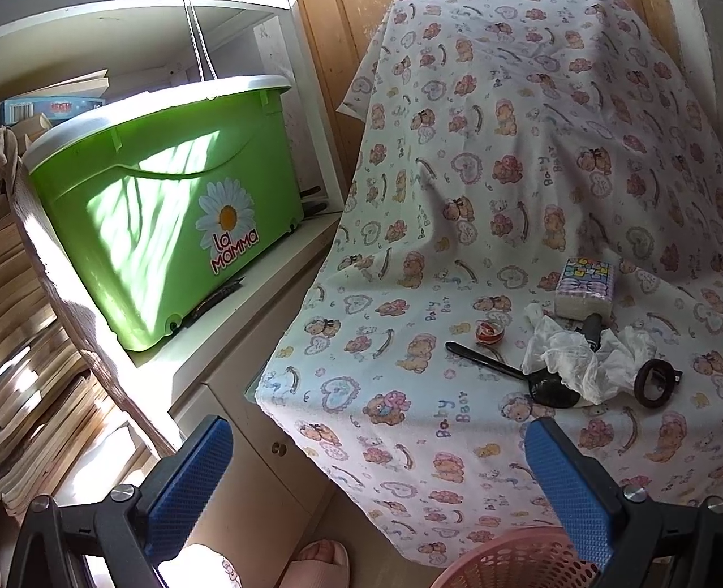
- Compute the depth of the tissue pack at (586, 288) in camera coordinates.
A: 24.7 cm
B: 54.2 cm
- A
- Verify: the spot at (439, 136) has smaller depth from the camera than the crumpled white tissue at (583, 356).
A: Yes
B: No
- B
- The small red wrapper at (490, 331) is how far from the table at (413, 393)?
A: 8.0 cm
B: 4.4 cm
C: 14.6 cm
D: 26.4 cm
- A
- Which lies at a shorter distance from the camera: the spot at (153, 313) or the small red wrapper at (490, 331)?
A: the spot at (153, 313)
B: the small red wrapper at (490, 331)
- B
- How far is the black spoon at (498, 370) from me, looking through this camera?
A: 23.9 cm
B: 48.7 cm
C: 11.7 cm
D: 99.5 cm
- A
